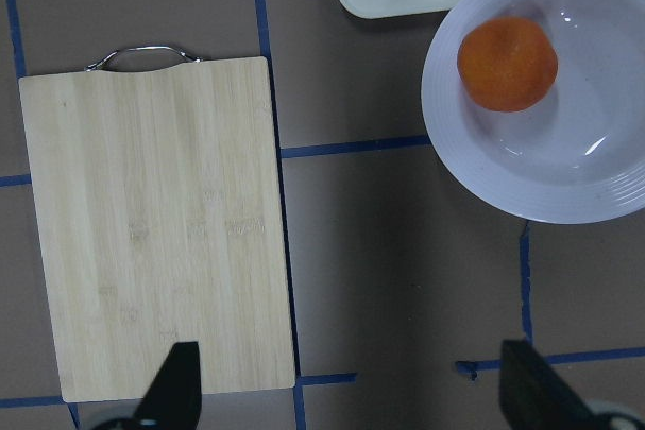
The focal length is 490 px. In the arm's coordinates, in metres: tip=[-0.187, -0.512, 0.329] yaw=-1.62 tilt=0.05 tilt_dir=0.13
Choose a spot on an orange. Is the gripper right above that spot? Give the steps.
Orange: pixel (507, 64)
Where the gripper would land: (326, 213)
Gap right in the picture: about 0.152 m
Gap up in the picture: about 0.133 m
Picture right, in the arm's axes = (cos(yaw), sin(yaw)) = (cos(-1.62), sin(-1.62)) = (-0.049, -0.999)
Picture up, in the arm's axes = (-sin(yaw), cos(yaw)) = (0.999, -0.049)
Move = gap right * picture right + gap up * picture up = 0.152 * (-0.049, -0.999) + 0.133 * (0.999, -0.049) = (0.125, -0.158) m
Target = tip + move = (-0.187, -0.512) + (0.125, -0.158) = (-0.062, -0.670) m
Length of the move = sqrt(0.125^2 + (-0.158)^2) = 0.201 m
Lined up (within 0.02 m)? 0.201 >= 0.02, so no
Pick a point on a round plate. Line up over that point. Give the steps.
Round plate: pixel (563, 159)
Where the gripper would land: (326, 213)
Gap right in the picture: about 0.231 m
Gap up in the picture: about 0.050 m
Picture right, in the arm's axes = (cos(yaw), sin(yaw)) = (cos(-1.62), sin(-1.62)) = (-0.049, -0.999)
Picture up, in the arm's axes = (-sin(yaw), cos(yaw)) = (0.999, -0.049)
Move = gap right * picture right + gap up * picture up = 0.231 * (-0.049, -0.999) + 0.050 * (0.999, -0.049) = (0.039, -0.233) m
Target = tip + move = (-0.187, -0.512) + (0.039, -0.233) = (-0.148, -0.745) m
Length of the move = sqrt(0.039^2 + (-0.233)^2) = 0.236 m
Already lined up (within 0.02 m)? 0.236 >= 0.02, so no
